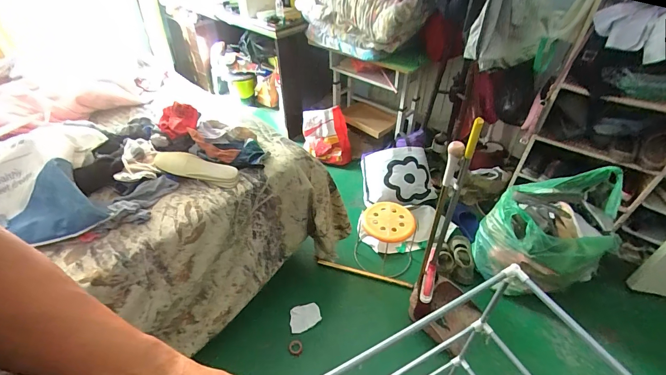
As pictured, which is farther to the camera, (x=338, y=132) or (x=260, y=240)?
(x=338, y=132)

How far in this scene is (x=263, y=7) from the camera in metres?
2.183

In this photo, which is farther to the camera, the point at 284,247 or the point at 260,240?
the point at 284,247

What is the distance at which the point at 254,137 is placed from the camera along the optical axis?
1149 millimetres

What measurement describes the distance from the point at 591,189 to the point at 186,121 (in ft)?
5.454

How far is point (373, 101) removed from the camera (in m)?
2.269

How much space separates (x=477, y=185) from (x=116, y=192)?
1.753 metres

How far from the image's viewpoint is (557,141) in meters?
1.544

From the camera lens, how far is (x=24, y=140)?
2.926 feet

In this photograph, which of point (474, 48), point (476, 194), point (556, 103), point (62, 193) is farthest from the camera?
point (476, 194)

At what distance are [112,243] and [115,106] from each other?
29.69 inches

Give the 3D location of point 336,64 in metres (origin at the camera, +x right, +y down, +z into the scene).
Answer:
(0.021, -0.772, 2.082)

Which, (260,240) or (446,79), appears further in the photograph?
(446,79)

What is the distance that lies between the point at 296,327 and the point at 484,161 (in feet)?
4.777

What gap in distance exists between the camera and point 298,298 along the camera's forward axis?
4.881ft

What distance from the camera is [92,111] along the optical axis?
1265 millimetres

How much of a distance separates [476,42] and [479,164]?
0.878 metres

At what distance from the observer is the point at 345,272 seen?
63.54 inches

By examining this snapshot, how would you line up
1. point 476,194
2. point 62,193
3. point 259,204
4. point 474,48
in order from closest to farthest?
point 62,193, point 259,204, point 474,48, point 476,194

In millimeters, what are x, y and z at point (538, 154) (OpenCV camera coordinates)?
(1012, -164, 1639)

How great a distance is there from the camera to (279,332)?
1.362 m

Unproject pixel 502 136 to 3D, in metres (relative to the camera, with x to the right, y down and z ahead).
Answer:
(0.965, -0.292, 1.893)

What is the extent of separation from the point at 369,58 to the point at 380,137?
52.1 centimetres
